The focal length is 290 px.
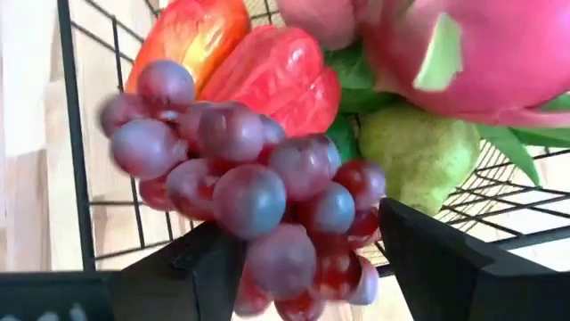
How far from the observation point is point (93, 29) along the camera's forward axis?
0.297m

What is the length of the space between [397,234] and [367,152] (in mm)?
124

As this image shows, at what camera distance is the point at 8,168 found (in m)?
0.280

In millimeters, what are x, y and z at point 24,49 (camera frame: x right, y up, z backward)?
(-284, 118, -303)

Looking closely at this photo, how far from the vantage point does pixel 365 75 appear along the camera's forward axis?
0.202 metres

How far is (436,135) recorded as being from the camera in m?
0.179

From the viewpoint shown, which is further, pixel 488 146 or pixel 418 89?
pixel 488 146

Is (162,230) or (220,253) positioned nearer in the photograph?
(220,253)

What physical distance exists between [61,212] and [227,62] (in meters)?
0.231

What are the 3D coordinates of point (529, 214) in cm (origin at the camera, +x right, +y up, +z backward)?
(20.0, -4.5, -23.9)

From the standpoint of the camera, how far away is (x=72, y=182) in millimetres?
273

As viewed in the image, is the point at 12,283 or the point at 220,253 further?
the point at 220,253

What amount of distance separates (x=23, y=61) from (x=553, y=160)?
1.706 feet

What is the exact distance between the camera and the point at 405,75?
0.145 m

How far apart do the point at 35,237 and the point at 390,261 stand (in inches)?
12.82

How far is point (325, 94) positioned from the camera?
176 mm

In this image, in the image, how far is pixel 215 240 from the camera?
72 millimetres
